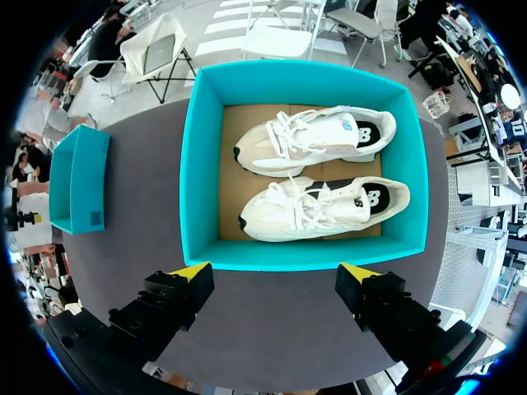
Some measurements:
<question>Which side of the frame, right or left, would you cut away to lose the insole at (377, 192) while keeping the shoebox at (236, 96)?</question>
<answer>right</answer>
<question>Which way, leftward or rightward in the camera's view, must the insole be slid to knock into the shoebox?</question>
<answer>leftward</answer>
